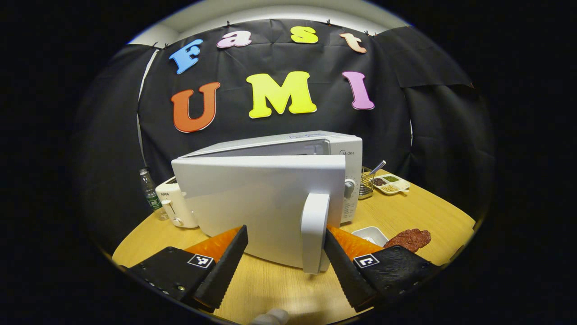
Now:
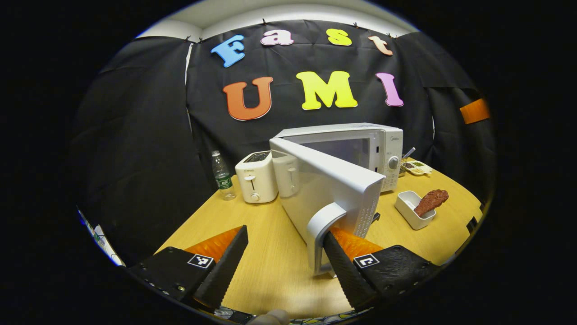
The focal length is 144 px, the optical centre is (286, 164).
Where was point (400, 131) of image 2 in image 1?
[357, 140]
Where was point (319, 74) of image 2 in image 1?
[273, 76]
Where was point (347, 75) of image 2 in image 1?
[306, 75]
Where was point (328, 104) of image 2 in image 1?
[280, 110]
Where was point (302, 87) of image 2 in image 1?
[251, 92]
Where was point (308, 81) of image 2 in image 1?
[258, 84]
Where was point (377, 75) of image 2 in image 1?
[343, 74]
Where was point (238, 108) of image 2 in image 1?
[183, 119]
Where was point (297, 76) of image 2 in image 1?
[248, 79]
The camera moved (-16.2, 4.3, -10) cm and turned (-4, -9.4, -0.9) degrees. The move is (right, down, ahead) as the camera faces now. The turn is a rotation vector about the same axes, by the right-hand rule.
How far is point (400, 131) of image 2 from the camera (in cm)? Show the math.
Match in image 1: (357, 140)
Lens distortion: too large to triangulate
Estimated depth ≈ 32.2 cm
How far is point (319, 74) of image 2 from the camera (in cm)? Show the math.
Match in image 1: (273, 76)
Lens distortion: too large to triangulate
Estimated depth ≈ 69.8 cm
